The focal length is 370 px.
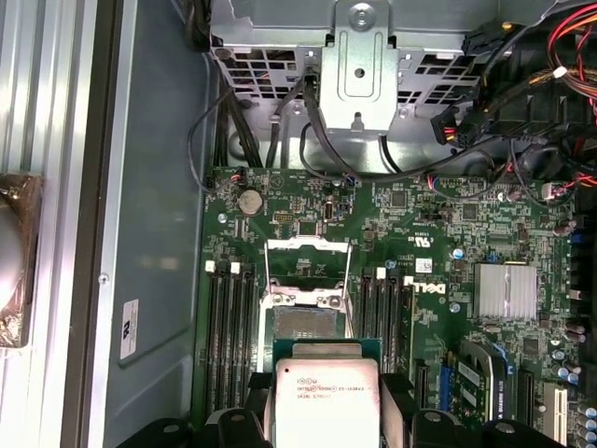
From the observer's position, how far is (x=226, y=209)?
0.31 m

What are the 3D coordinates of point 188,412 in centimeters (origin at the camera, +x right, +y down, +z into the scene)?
(-9.1, 15.1, 30.3)

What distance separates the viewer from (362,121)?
0.23 meters

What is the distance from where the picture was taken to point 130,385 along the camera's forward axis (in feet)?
0.67

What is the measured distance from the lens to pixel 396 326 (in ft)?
0.98

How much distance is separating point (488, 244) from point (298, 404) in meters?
0.23

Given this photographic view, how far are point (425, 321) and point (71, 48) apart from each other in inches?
16.03

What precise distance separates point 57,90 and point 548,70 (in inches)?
15.73

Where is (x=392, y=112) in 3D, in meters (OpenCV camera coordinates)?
(0.058, -0.072, 0.228)

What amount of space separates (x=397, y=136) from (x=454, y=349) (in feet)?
0.60

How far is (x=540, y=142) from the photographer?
259mm

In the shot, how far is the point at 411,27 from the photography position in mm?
231

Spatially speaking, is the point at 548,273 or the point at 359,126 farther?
the point at 548,273

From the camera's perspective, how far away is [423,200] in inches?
12.01

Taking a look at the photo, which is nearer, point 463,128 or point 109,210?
point 109,210

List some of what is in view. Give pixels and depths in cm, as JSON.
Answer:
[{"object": "cpu cover", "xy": [308, 245], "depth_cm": 30.7}, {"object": "metal drive cage", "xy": [360, 76], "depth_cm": 23.3}]

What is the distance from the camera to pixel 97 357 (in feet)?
0.52

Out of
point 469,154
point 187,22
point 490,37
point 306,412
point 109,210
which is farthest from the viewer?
point 469,154
